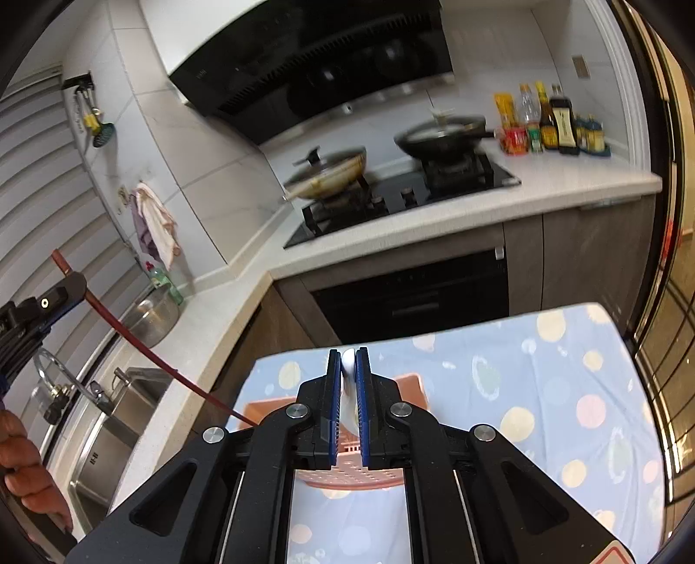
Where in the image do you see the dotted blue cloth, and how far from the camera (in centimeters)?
(543, 391), 26.5 centimeters

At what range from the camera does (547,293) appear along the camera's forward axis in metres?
0.670

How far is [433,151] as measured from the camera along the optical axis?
709 mm

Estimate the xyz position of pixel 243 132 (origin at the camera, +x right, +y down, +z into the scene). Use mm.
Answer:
(-453, -679, 937)

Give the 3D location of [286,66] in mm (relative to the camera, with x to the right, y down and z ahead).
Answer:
(-207, -750, 642)

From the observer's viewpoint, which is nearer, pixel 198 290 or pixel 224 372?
pixel 224 372

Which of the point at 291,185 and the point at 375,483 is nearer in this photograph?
the point at 375,483

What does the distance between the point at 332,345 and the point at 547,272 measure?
2.534 feet

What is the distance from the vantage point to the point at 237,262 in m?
0.849

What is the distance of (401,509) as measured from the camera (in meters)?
0.231

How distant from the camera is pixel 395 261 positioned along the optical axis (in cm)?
70.7

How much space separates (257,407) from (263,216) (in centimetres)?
93.8

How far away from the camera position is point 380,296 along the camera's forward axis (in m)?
0.798

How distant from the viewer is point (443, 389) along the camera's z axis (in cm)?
34.0

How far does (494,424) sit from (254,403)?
0.284 meters

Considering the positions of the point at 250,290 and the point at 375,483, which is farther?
the point at 250,290

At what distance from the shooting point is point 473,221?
0.581 metres

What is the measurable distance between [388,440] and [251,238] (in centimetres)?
99.7
